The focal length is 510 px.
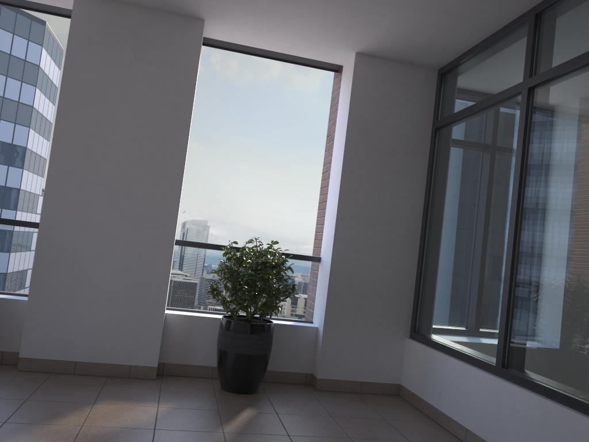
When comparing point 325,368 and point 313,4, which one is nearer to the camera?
point 313,4

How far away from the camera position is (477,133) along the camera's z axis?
12.6 feet

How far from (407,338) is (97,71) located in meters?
3.35

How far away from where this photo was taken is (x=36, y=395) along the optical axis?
3.30m

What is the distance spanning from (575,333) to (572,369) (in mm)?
184

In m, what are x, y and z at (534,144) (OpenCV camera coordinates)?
(1.50, -0.48, 3.19)

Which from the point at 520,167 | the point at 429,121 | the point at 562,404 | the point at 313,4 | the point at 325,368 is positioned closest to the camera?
the point at 562,404

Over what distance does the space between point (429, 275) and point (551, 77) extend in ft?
6.03

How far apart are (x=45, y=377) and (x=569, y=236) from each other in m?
3.59

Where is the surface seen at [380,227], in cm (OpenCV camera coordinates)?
(75, 5, 442)

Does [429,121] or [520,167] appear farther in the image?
[429,121]

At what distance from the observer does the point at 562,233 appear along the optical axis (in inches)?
112

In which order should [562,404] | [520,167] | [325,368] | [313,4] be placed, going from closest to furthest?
1. [562,404]
2. [520,167]
3. [313,4]
4. [325,368]

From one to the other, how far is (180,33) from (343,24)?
130 cm

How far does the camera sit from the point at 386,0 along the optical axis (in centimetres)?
350

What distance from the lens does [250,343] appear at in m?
3.83

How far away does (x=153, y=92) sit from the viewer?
4048 mm

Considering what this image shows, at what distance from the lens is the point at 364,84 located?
14.5 ft

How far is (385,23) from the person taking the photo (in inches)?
151

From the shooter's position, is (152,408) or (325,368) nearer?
(152,408)

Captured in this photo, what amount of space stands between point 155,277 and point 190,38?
6.37ft

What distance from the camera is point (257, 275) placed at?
3.75 metres

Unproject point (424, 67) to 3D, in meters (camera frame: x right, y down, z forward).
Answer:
(1.17, -1.37, 4.56)
